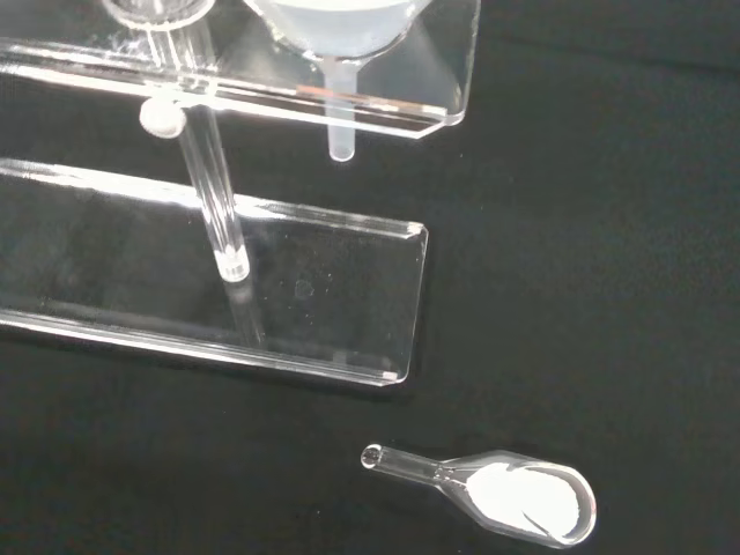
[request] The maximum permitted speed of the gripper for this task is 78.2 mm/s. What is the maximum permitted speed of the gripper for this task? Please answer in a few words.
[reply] 78.2 mm/s
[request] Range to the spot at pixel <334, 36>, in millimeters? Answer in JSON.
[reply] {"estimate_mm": 192}
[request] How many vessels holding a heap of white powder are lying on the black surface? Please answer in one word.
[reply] One
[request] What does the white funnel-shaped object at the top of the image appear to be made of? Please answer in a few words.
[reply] Translucent plastic
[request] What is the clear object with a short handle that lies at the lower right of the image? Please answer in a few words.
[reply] A weighing scoop
